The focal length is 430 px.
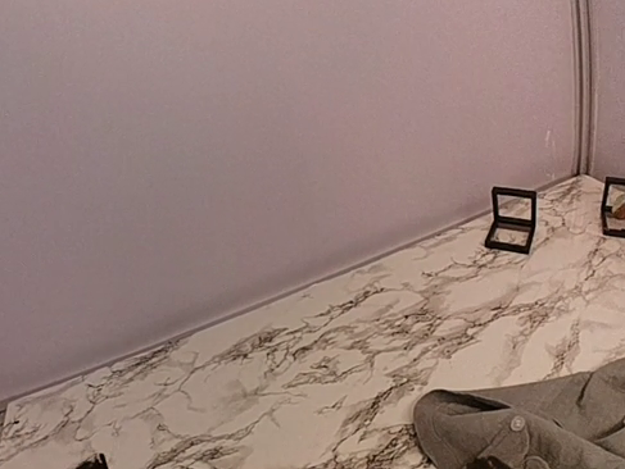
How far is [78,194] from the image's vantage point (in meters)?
0.478

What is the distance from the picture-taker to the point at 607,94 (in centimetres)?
68.2

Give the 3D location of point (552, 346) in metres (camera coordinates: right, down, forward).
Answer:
(0.272, 0.121, 0.425)

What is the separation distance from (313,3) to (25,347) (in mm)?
618

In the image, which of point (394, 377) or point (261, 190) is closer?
point (394, 377)

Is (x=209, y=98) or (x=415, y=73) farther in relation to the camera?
(x=415, y=73)

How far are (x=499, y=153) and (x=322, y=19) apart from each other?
38.7 centimetres

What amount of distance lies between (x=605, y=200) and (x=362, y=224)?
41.7cm

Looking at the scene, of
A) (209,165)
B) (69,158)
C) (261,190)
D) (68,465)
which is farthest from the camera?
(261,190)

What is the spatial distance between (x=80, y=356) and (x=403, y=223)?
53.6 cm

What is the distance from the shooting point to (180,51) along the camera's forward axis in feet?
1.521

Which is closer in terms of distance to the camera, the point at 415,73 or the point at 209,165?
the point at 209,165

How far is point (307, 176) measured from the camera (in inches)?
23.06

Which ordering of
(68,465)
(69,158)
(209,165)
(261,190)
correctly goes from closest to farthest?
(68,465)
(69,158)
(209,165)
(261,190)

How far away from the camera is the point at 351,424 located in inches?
15.73

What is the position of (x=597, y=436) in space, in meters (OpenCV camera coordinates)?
(0.264, 0.177, 0.307)

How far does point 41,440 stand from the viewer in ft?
1.408

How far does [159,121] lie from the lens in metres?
0.486

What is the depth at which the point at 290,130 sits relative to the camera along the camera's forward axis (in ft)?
1.811

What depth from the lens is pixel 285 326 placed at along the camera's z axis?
55.6cm

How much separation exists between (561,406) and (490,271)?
0.255 metres

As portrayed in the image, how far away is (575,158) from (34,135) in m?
0.946

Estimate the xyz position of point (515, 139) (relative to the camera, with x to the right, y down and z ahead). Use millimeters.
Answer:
(360, -173, 703)
